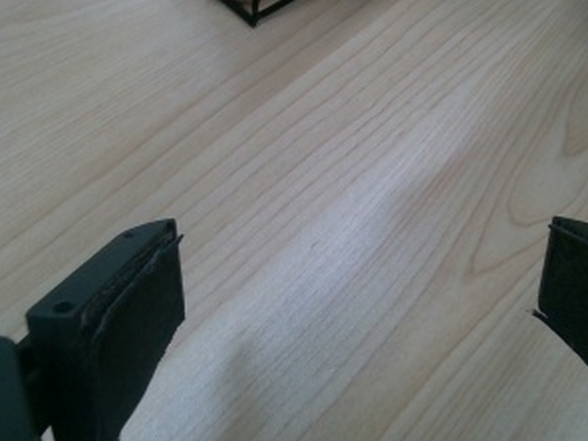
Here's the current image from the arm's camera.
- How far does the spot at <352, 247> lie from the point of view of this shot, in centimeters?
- Approx. 15.9 cm.
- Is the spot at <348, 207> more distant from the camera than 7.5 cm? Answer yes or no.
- Yes.
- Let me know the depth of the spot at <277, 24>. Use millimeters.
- Approx. 210 mm.
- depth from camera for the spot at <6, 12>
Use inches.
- Approx. 8.5 in.
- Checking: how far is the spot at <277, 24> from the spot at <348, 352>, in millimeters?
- Approx. 157 mm.
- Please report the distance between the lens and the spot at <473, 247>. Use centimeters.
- Approx. 15.8 cm.
